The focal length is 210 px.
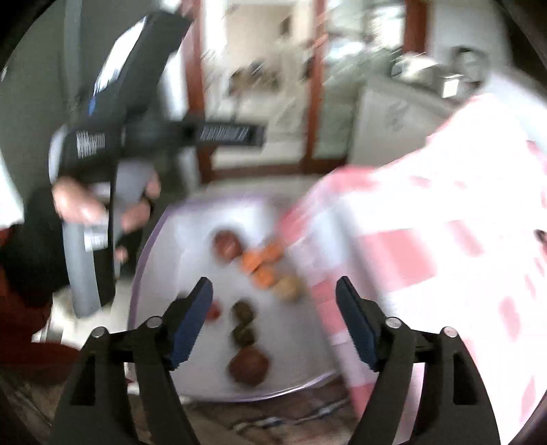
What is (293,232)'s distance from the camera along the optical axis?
255 mm

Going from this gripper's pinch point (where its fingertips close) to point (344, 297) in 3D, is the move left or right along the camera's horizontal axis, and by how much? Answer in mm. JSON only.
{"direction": "right", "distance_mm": 34}

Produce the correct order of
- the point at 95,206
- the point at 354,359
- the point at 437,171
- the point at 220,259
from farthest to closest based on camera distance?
the point at 220,259 → the point at 437,171 → the point at 354,359 → the point at 95,206

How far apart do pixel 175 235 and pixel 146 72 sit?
0.373 m

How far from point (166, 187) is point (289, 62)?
1.420 metres

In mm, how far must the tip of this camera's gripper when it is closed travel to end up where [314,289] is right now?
102

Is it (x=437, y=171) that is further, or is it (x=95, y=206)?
(x=437, y=171)

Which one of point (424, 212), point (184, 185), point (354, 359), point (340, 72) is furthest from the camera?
point (184, 185)

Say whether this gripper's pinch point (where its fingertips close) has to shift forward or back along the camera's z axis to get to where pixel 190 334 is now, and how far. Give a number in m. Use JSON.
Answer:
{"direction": "back", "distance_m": 0.052}

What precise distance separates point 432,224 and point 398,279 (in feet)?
0.333

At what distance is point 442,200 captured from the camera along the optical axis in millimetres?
229

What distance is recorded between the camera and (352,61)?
3.322ft

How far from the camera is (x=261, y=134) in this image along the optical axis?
146 mm

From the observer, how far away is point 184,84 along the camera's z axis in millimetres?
967

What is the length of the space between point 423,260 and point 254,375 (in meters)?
0.260

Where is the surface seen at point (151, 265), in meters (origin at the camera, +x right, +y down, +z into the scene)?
(-0.208, 0.065, 0.314)

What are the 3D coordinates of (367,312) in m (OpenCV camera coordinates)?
(0.040, 0.036, 0.079)

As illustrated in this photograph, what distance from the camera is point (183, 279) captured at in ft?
1.313

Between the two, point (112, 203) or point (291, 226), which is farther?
point (291, 226)

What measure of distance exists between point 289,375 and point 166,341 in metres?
0.296

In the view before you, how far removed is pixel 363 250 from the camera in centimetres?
17.4

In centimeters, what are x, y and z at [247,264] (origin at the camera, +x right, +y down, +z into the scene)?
(-5.0, 7.0, 39.3)

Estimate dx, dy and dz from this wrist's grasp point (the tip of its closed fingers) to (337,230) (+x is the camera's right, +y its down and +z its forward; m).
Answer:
(0.063, -0.033, 0.076)

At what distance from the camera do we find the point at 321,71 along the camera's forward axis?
1.050m

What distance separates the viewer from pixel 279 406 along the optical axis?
0.217 meters

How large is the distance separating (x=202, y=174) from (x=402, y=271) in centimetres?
150.7

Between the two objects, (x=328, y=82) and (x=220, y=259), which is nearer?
(x=220, y=259)
